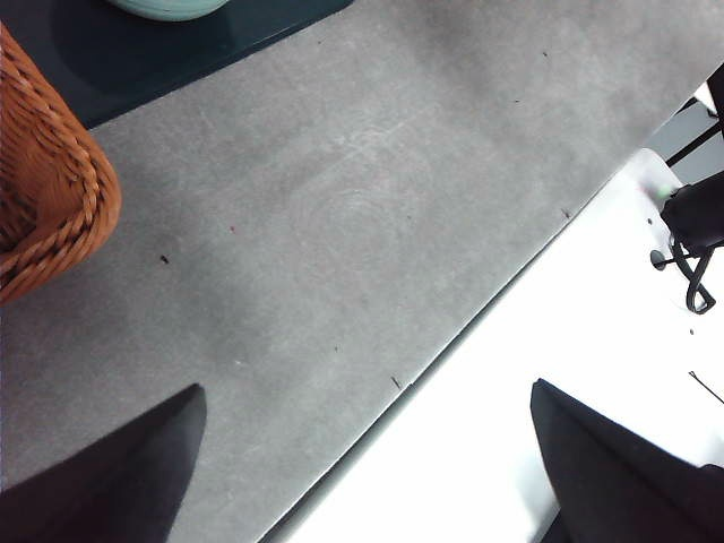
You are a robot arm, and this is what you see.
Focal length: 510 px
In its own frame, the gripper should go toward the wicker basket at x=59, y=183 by 14.4 centimetres to the left and 2.6 centimetres up.
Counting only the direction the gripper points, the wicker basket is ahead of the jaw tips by 13.1 centimetres.
